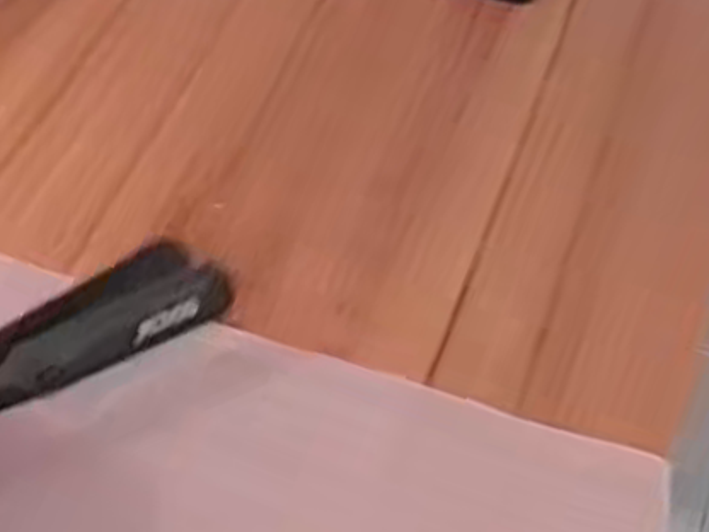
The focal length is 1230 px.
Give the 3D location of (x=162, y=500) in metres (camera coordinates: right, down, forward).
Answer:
(-0.073, 0.090, 0.463)

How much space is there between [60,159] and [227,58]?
0.345 feet

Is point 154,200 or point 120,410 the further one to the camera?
point 154,200

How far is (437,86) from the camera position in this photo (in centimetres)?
61.9

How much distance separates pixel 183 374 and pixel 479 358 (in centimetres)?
12.4

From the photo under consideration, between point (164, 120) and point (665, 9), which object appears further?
point (665, 9)

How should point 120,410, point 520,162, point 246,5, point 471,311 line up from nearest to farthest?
point 120,410 < point 471,311 < point 520,162 < point 246,5

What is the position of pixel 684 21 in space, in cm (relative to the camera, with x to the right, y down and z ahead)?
(16.9, -12.6, 65.9)

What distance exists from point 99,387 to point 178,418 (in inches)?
1.43

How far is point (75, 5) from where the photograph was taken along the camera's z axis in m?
0.650

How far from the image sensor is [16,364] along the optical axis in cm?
41.8

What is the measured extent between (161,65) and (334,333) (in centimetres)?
18.8

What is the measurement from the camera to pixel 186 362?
1.641ft

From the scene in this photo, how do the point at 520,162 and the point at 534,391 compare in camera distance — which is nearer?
the point at 534,391

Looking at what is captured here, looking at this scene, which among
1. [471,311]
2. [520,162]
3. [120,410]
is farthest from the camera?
[520,162]

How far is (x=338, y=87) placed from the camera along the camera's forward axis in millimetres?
618

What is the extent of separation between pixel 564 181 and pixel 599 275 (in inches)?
2.17

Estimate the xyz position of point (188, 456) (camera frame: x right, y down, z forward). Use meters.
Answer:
(-0.065, 0.074, 0.473)

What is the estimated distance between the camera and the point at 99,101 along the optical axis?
0.605 metres

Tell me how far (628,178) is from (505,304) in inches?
3.77

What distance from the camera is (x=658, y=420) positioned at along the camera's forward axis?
1.638 feet

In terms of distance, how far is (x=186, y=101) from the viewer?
60.8 centimetres

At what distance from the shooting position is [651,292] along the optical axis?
1.784 ft
